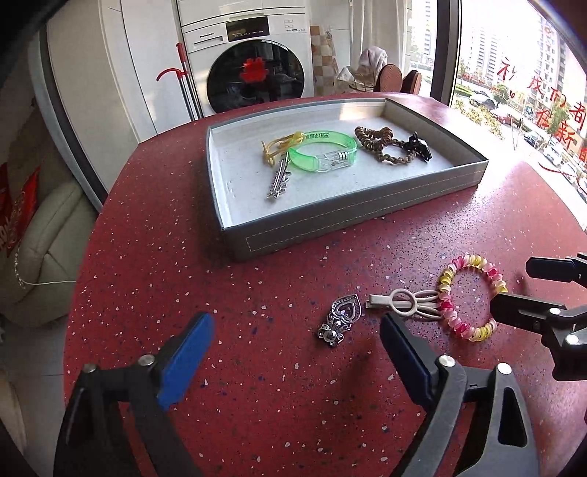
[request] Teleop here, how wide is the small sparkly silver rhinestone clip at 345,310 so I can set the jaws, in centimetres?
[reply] About 1.5 cm.
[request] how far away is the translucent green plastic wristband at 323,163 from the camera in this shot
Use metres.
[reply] About 0.206 m.
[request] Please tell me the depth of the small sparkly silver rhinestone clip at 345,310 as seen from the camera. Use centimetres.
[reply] About 12.9 cm.
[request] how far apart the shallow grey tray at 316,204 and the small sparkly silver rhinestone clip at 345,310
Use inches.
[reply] About 2.6 in.
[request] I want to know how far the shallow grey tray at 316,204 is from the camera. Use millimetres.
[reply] About 140 mm.
